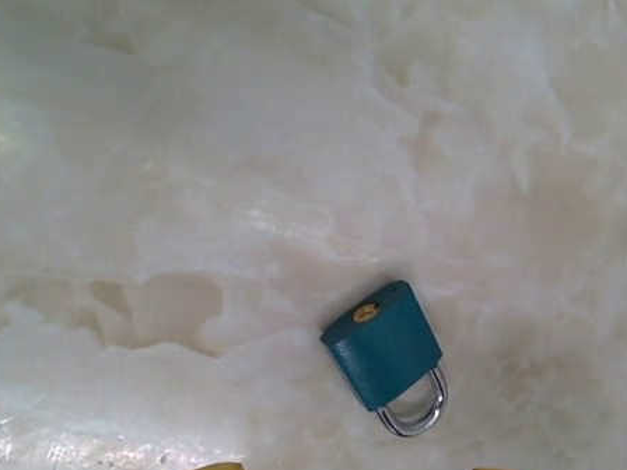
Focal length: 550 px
The width of the blue padlock is 0.036 meters.
